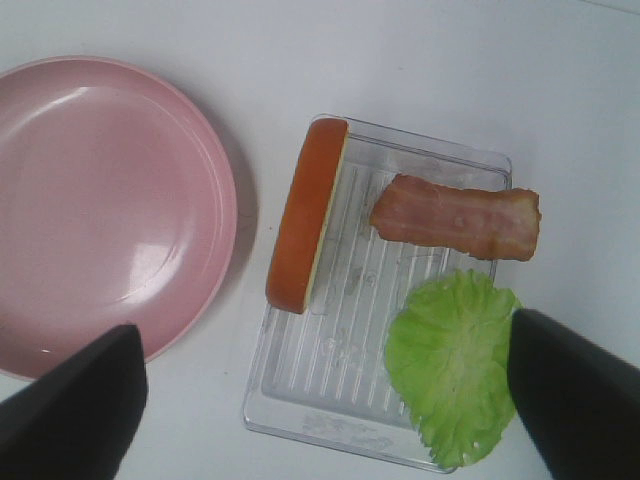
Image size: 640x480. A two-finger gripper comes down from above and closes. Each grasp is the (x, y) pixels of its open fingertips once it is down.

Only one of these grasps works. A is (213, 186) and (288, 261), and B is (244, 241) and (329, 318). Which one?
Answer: B

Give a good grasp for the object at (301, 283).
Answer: [[265, 203], [346, 223]]

